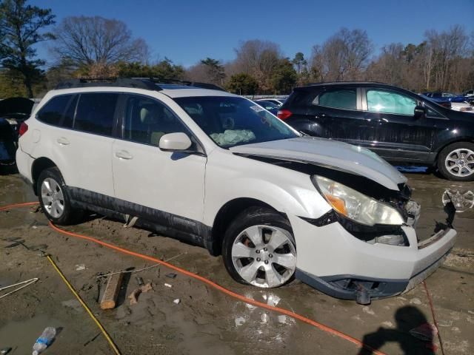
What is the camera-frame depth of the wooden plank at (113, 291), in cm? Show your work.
Edge pixels: (116, 272), (107, 309)
Physical size parallel to the image plane ~ 31.4 cm
Size in pixels = sqrt((116 - 107)**2 + (309 - 272)**2) = 38 px
Focal length ~ 380 px
Distance from the camera = focal length * physical size / size in pixels = 380 * 31.4 / 38 = 314.0 cm
